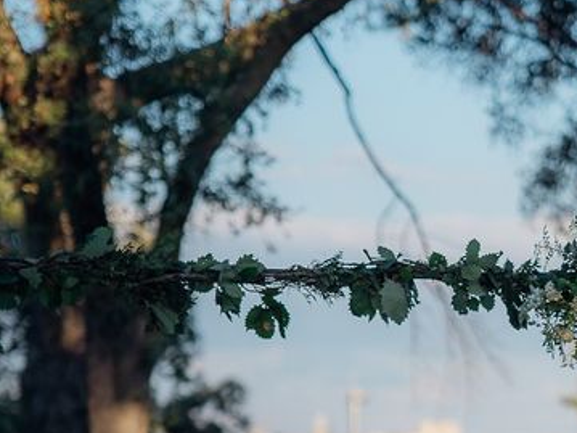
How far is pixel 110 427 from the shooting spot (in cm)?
1541

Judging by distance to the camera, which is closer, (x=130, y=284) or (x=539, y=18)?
(x=130, y=284)

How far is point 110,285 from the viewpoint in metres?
7.99

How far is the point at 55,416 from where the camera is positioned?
50.0ft

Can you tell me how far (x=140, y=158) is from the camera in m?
14.1

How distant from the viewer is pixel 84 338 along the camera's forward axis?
15294 millimetres

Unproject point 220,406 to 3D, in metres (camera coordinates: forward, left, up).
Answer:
(25.77, 0.95, -2.68)

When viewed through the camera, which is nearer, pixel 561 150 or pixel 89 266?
pixel 89 266

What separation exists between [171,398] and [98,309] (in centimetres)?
1013

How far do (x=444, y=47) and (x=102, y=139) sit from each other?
552 cm

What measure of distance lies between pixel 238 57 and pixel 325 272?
692 cm

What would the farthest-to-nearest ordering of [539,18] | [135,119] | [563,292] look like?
[539,18] → [135,119] → [563,292]

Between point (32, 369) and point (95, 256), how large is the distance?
7713 millimetres

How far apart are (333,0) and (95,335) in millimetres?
3415

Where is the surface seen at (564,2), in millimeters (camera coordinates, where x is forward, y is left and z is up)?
(17759, -2699, 2087)

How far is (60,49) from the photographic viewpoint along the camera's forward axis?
1360cm

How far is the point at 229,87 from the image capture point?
14.4 meters

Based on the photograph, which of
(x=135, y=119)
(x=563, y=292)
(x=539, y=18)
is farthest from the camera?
(x=539, y=18)

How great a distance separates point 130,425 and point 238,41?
11.3 feet

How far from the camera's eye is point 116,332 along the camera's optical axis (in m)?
15.4

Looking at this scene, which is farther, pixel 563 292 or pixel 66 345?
pixel 66 345

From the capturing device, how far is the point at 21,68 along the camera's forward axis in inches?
549

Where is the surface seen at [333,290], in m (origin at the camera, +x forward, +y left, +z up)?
(7.74, -0.19, -0.31)
